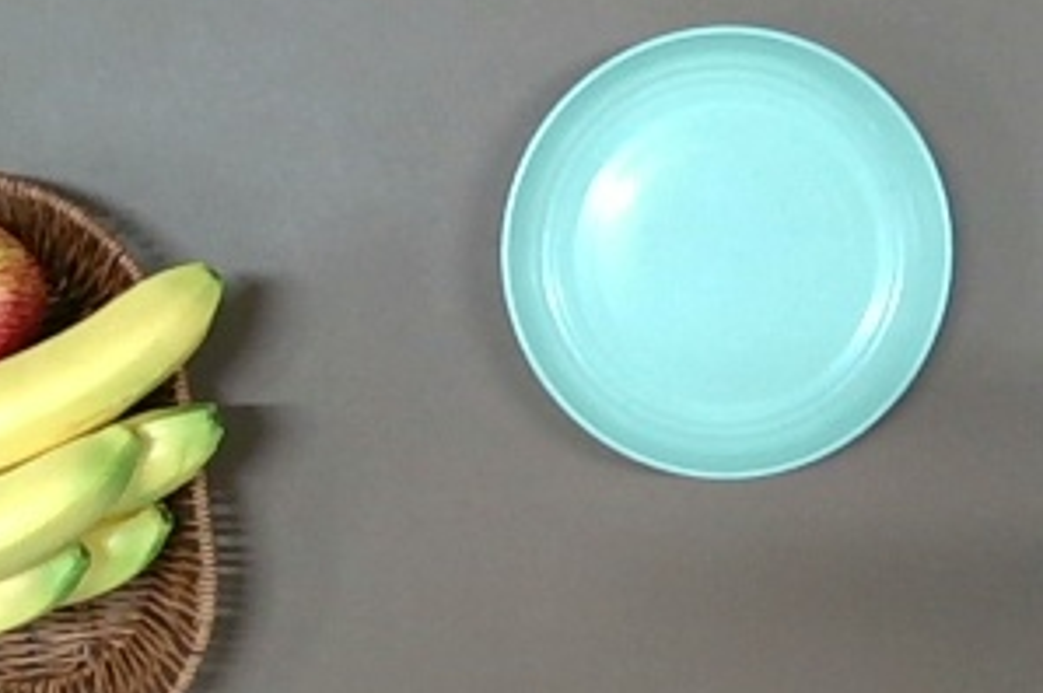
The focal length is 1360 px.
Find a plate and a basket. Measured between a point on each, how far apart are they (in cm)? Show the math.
Plate: pixel (726, 253), depth ≈ 61.9 cm
Basket: pixel (8, 691), depth ≈ 63.7 cm
Difference in the image plane ≈ 39.5 cm
Depth difference = 63.7 - 61.9 = 1.8 cm
Straight-line distance = √(difference in the image plane² + depth difference²) = √(39.5² + 1.8²) = 39.5 cm
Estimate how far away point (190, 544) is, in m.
0.609
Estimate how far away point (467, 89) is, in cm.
61.2
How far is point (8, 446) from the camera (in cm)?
54.2
